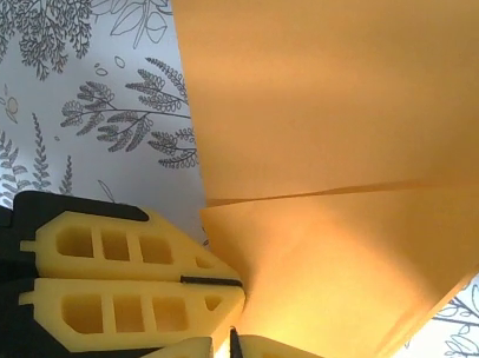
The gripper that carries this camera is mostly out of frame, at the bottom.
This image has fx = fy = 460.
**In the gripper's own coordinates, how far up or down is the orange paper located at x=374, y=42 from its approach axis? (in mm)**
up 55 millimeters

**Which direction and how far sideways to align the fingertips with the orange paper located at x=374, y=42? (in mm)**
right 38 millimeters

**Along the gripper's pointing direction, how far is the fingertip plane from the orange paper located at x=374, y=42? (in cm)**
roughly 4.8 centimeters

